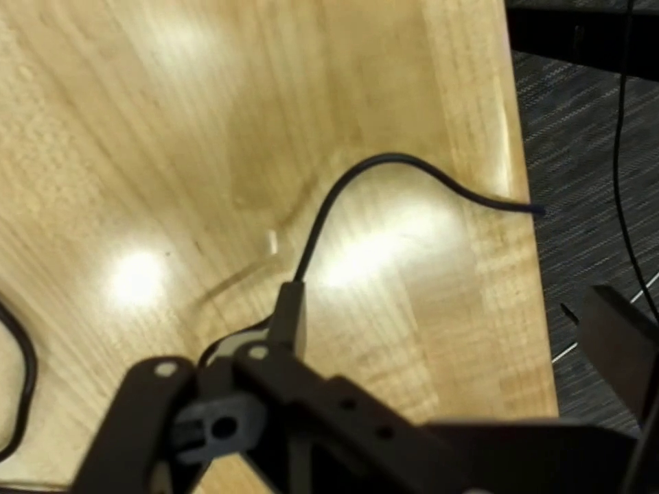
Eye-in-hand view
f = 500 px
The camera's distance to pixel (310, 90) is greater than its distance to pixel (187, 447) by 4.1 centimetres.
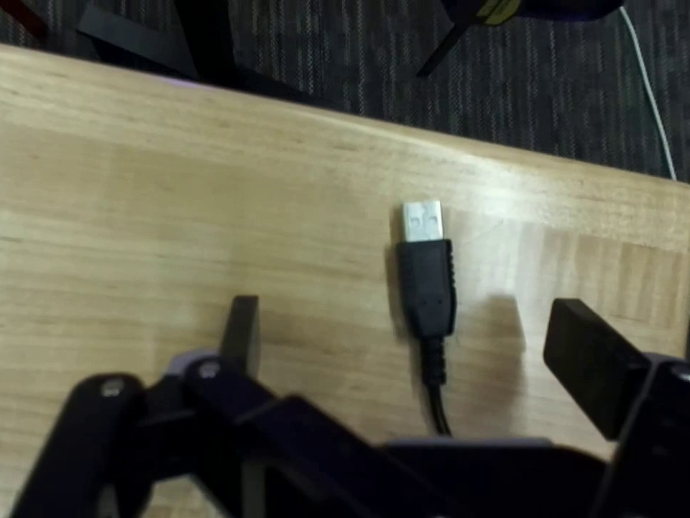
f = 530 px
The camera's distance to pixel (524, 129) is greater than its distance to the table at pixel (85, 237) by 111.8 centimetres.
